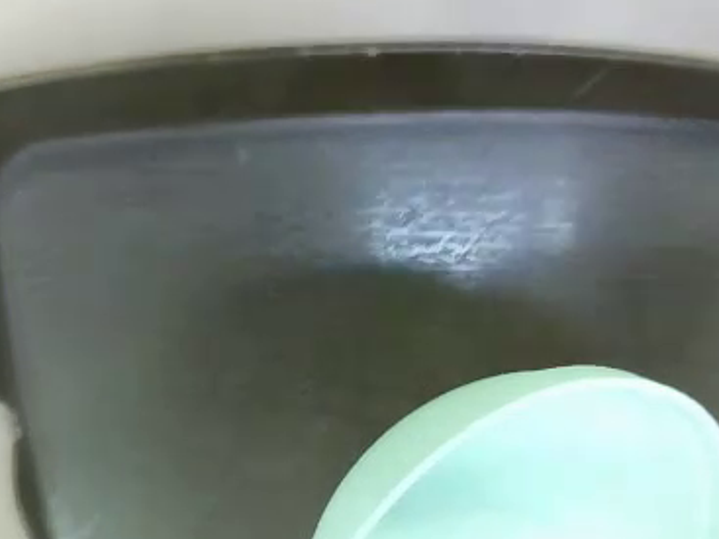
> Order the bowl located at (537, 536) and the spot at (151, 508) by distance to the camera: which is closest? Answer in a sentence.
Measured from the camera, the closer of the bowl located at (537, 536) and the spot at (151, 508) is the bowl located at (537, 536).
> distance camera the spot at (490, 359)
Answer in a sentence.
From the lens, the spot at (490, 359) is about 23.7 centimeters away.
> Along the viewing direction, how far away is the dark tray located at (226, 300)? Answer in a sentence.
Seen from the camera, the dark tray located at (226, 300) lies at a depth of 21.6 centimeters.
> Looking at this photo, what's the depth of the spot at (302, 249)? Answer in a sentence.
Along the camera's viewing axis, the spot at (302, 249) is 21.7 centimeters out.
> Ranking the spot at (569, 228) and the spot at (345, 42) by distance from the camera, which comes out farther? Answer in a sentence.
Of the spot at (569, 228) and the spot at (345, 42), the more distant from the viewpoint is the spot at (569, 228).
> The spot at (335, 449) is how far from the camera? Answer in a sentence.
The range from the camera to the spot at (335, 449) is 23.3 centimeters.
> The spot at (165, 538) is how far from the camera? Answer in a sentence.
The estimated depth of the spot at (165, 538) from the camera is 22.7 centimeters.
> Tell me the distance between the dark tray located at (226, 300) and the bowl located at (537, 536). Answer in a sentence.
The vector from the dark tray located at (226, 300) to the bowl located at (537, 536) has a length of 11.7 centimeters.
